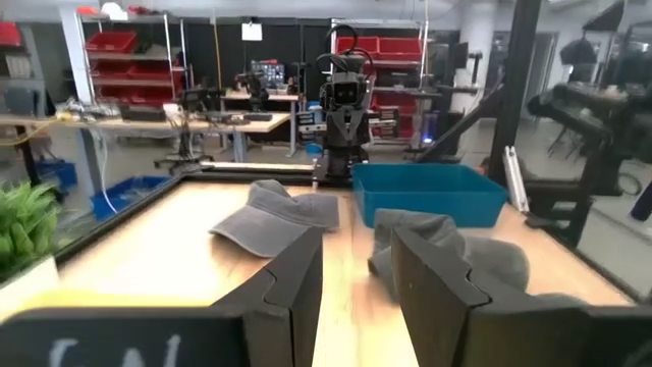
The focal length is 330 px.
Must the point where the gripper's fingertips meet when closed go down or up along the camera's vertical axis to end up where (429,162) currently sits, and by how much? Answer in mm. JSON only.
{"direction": "up", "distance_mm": 77}

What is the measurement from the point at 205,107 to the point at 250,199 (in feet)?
7.407

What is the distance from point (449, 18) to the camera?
400.3 centimetres

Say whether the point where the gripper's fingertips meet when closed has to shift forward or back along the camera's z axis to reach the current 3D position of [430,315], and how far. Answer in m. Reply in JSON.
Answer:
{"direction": "back", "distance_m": 0.035}

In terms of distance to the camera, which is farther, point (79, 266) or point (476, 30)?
point (476, 30)

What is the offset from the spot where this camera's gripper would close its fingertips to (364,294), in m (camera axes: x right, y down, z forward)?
(0.033, 0.112, 0.294)

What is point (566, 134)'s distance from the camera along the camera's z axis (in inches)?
31.05

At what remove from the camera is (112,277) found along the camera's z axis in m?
0.423

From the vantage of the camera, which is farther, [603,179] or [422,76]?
[422,76]

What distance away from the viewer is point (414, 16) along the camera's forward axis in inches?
162.31

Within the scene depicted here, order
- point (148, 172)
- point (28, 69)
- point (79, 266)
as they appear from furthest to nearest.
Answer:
1. point (148, 172)
2. point (28, 69)
3. point (79, 266)

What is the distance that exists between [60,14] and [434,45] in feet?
14.104

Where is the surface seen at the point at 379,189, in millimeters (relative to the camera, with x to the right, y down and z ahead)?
(113, 5, 737)

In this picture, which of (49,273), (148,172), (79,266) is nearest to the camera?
(49,273)

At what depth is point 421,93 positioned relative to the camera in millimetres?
3861

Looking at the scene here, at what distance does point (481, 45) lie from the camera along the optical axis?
3962mm

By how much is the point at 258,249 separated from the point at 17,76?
315.0 cm

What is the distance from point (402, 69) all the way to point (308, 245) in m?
4.328

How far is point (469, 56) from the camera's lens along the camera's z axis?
12.683 feet

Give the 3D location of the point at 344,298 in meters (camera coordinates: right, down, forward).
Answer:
(0.019, 0.134, 0.396)

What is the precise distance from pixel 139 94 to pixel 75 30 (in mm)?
900

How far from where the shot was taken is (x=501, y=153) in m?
0.742

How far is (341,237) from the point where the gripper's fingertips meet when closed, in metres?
0.445

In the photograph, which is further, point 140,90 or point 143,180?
point 140,90

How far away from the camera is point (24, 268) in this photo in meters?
0.304

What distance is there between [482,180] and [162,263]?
22.84 inches

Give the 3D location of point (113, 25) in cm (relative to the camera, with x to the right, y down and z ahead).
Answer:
(-257.6, -192.3, 390.5)
